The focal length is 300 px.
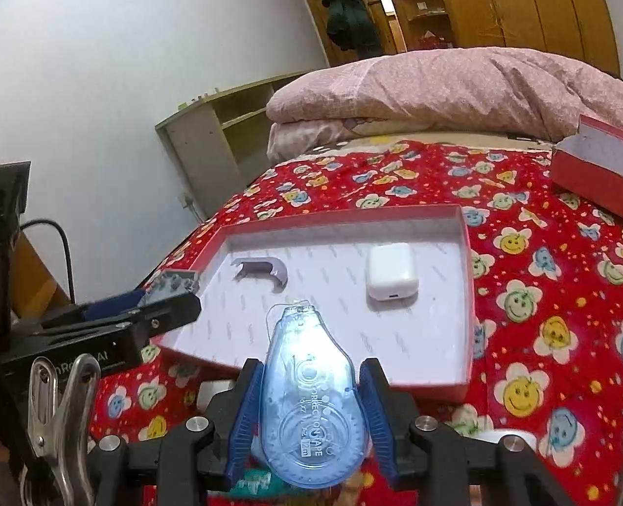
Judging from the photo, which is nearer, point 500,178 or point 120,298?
point 120,298

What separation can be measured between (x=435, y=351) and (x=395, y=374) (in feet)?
0.108

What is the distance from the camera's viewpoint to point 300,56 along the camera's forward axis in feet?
8.027

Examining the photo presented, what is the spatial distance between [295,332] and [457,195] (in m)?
0.308

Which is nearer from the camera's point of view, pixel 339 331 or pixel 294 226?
pixel 339 331

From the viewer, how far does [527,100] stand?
19.27 inches

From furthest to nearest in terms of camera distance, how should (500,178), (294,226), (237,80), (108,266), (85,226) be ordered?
(237,80)
(108,266)
(85,226)
(500,178)
(294,226)

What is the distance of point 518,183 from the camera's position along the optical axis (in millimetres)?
340

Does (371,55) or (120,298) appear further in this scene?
(371,55)

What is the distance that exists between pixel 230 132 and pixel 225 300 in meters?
1.488

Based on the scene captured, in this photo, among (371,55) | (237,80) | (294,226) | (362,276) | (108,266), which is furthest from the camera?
(371,55)

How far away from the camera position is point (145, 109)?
126.4 cm

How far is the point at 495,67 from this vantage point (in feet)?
1.739

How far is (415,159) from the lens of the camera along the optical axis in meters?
0.467

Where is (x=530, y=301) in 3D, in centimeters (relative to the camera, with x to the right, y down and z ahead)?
(17.0, 3.2, 18.7)

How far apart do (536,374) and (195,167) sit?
161.9 centimetres

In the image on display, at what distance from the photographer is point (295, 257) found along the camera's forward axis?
1.054 ft

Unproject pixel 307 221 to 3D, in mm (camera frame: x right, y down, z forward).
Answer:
(-5, -33, 323)

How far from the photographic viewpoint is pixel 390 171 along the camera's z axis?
0.453m

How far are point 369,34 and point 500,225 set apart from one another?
2.951 m

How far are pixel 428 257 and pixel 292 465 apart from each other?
0.716 feet

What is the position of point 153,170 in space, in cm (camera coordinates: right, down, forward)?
(-80.1, -44.6, 136.0)

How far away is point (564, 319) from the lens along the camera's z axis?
164 mm
